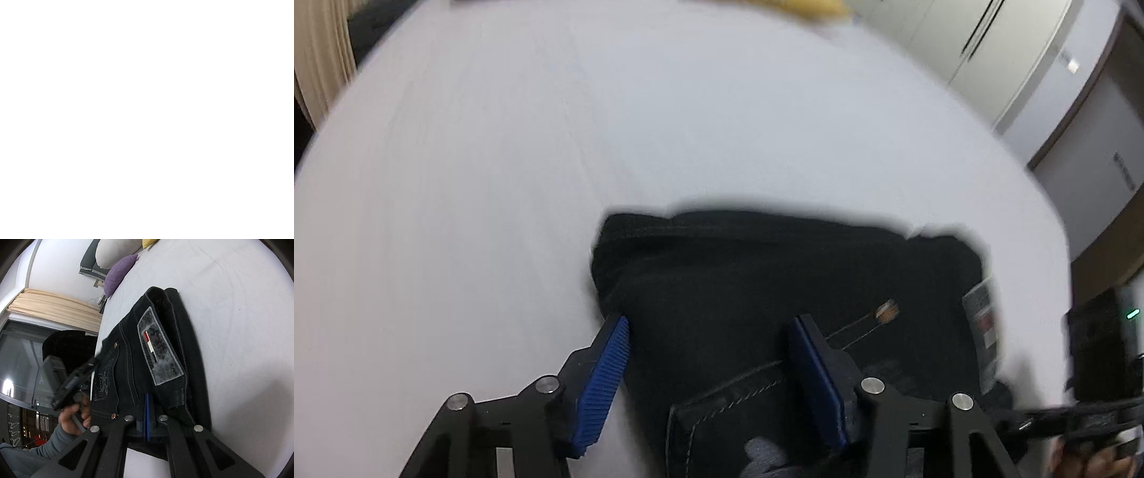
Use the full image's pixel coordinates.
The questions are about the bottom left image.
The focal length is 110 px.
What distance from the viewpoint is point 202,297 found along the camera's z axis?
117 millimetres

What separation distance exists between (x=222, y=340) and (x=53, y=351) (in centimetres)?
141.5

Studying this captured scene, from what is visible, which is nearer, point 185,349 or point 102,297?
point 185,349

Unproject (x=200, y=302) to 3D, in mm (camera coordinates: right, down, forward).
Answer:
(67, -81, 119)

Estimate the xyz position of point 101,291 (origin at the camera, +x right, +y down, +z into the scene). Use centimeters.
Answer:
(-92.9, -152.6, 181.1)

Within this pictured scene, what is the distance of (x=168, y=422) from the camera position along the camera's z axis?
7.7 centimetres

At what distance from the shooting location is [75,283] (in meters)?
1.428

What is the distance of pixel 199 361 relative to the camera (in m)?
0.108

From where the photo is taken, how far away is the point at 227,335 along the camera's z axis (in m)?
0.086

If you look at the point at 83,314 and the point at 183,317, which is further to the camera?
the point at 83,314

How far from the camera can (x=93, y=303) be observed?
1.956m

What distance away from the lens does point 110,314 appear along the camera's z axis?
0.560 m

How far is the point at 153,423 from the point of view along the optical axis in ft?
0.259

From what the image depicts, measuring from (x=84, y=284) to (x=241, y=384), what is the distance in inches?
100.13

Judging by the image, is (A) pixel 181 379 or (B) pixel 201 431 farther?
(A) pixel 181 379

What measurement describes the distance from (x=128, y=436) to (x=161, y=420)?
0.028 m

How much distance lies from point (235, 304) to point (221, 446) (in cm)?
12.9
